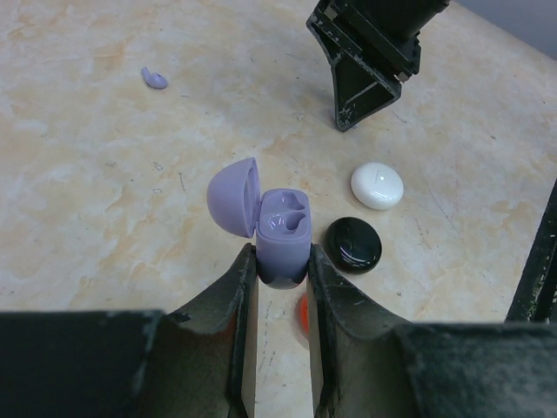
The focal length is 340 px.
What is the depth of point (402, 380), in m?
0.039
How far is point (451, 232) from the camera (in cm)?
32.3
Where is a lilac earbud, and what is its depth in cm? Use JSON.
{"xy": [153, 80], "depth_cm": 33.4}
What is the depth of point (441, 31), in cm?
52.4
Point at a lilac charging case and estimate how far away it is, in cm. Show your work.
Position in the image: (277, 215)
Edge pixels: (227, 166), (306, 266)
Size in the image = sqrt((306 - 227)**2 + (266 - 166)**2) = 127 px
Real size ~ 4.6 cm
Distance = focal length * real size / size in the image = 340 * 4.6 / 127 = 12.3 cm
